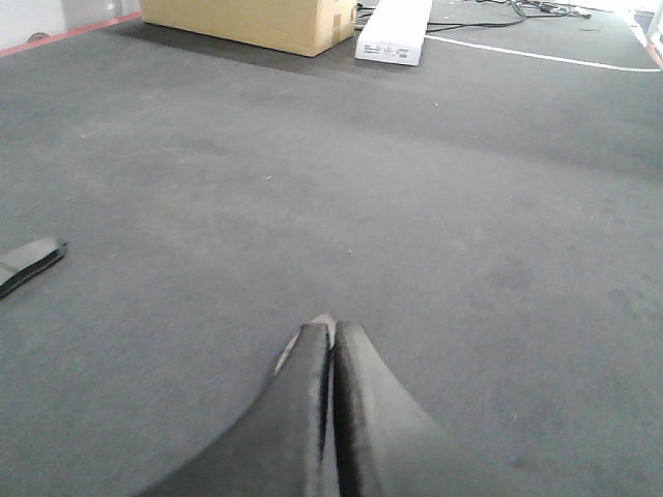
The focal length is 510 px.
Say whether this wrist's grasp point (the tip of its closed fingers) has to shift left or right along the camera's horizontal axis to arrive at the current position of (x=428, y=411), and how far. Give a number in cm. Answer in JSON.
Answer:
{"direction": "right", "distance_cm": 7.3}

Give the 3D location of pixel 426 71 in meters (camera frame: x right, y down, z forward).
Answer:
(0.202, -0.344, 1.099)

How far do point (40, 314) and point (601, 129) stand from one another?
88.5 centimetres

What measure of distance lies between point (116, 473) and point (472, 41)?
1301mm

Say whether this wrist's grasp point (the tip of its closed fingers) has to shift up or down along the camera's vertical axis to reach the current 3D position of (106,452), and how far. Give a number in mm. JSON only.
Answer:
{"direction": "down", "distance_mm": 118}

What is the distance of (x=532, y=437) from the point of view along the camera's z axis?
379 millimetres

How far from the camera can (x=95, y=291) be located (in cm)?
47.1

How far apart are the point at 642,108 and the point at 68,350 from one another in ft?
3.500

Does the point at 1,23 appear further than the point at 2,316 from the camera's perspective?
Yes

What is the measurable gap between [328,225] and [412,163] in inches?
8.37

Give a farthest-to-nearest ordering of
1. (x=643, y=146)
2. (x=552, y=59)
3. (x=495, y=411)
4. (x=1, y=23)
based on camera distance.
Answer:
(x=552, y=59) > (x=1, y=23) > (x=643, y=146) > (x=495, y=411)

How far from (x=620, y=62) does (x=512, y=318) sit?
1073 mm

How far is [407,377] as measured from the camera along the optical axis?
1.365ft

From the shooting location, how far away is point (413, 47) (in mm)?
1108

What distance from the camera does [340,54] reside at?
1.154m

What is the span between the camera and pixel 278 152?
0.731 meters

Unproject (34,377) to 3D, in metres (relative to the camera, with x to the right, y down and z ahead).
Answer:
(-0.225, 0.110, 0.391)

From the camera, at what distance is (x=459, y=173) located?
2.370ft

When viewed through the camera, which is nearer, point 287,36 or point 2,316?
point 2,316

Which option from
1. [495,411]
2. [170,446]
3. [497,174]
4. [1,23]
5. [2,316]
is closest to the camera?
[170,446]

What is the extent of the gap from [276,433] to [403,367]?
36.8cm

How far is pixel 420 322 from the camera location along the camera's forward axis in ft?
1.540

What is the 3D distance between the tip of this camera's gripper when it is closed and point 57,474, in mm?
304

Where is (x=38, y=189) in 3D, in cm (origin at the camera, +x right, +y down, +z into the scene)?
(-34.0, -5.0, 60.1)

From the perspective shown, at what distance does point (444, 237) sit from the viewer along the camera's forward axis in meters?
0.586

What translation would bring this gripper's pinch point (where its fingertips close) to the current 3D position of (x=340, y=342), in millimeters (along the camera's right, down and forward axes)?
(2, -8, -17)
